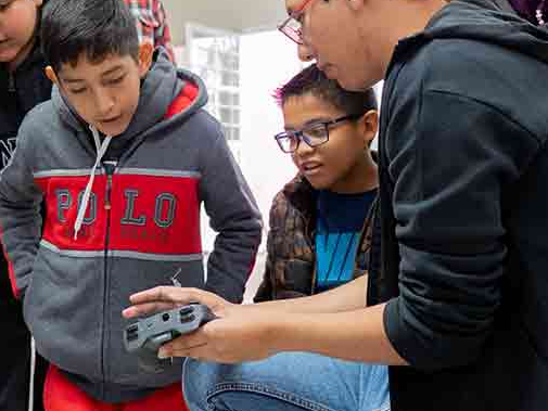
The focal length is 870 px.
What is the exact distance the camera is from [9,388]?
5.84ft

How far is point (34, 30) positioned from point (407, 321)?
1.09 meters

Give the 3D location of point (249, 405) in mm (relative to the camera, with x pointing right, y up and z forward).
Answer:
(-35, -275, 1198)

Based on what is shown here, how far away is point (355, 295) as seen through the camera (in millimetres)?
1162

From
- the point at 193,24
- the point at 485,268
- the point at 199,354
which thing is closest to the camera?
the point at 485,268

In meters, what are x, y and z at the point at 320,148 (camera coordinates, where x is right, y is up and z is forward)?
(0.08, 0.10, 1.51)

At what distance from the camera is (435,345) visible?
2.79 ft

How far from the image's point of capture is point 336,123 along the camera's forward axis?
1.53m

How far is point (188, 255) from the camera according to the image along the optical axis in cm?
149

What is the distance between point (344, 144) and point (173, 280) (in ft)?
1.24

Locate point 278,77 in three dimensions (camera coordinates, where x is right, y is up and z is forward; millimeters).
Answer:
(36, 1129, 7678)

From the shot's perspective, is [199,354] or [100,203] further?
[100,203]

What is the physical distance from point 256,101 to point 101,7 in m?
6.37

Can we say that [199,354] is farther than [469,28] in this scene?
Yes

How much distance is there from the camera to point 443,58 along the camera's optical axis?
83 centimetres

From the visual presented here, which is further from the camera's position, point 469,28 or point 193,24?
point 193,24

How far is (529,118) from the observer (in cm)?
81

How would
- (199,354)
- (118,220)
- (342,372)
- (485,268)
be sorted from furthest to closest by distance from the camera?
(118,220) → (342,372) → (199,354) → (485,268)

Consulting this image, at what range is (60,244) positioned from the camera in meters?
1.49

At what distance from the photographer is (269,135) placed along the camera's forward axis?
25.0 ft

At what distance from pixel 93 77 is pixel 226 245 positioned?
1.19 ft

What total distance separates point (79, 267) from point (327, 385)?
488 mm

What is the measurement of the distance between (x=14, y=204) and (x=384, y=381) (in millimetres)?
763
